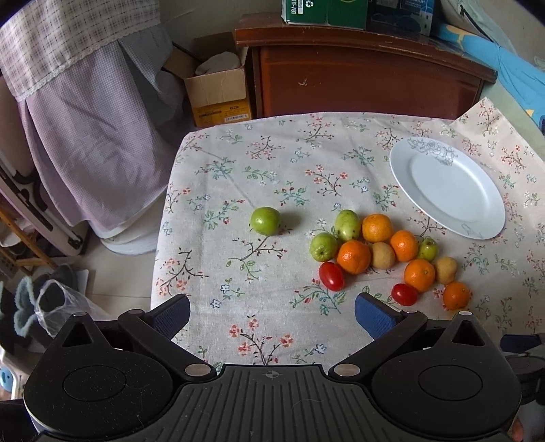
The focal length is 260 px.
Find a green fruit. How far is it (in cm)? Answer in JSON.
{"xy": [265, 218], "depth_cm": 24.9}
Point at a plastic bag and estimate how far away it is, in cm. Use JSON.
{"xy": [74, 298], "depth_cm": 40.3}
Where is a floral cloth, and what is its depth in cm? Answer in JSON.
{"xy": [262, 306], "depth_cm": 21.9}
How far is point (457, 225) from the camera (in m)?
0.248
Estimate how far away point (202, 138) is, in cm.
36.6
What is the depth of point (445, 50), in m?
0.259
